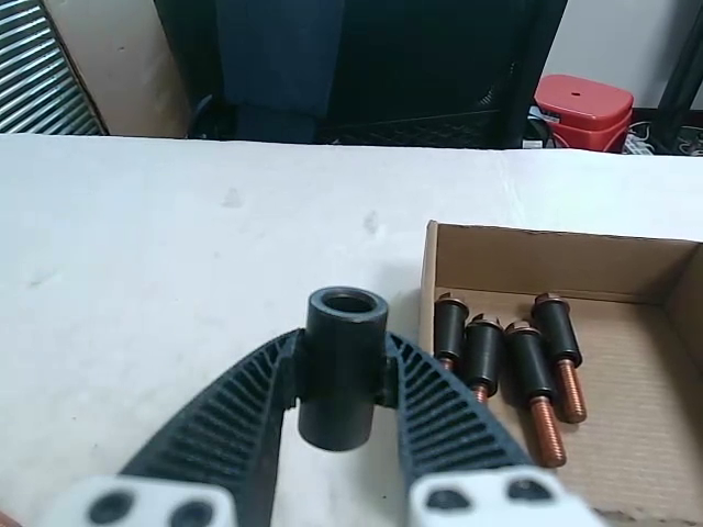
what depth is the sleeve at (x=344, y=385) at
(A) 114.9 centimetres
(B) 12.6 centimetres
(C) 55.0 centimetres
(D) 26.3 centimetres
B
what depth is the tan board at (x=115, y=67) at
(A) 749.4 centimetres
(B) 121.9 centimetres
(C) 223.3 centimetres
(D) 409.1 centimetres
B
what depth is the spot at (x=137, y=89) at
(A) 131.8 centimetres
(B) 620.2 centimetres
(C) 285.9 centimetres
A
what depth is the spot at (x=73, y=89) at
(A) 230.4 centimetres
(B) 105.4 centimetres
B
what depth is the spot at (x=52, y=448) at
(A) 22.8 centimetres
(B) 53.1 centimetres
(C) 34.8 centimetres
A
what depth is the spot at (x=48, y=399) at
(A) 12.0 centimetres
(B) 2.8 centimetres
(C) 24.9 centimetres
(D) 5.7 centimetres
C
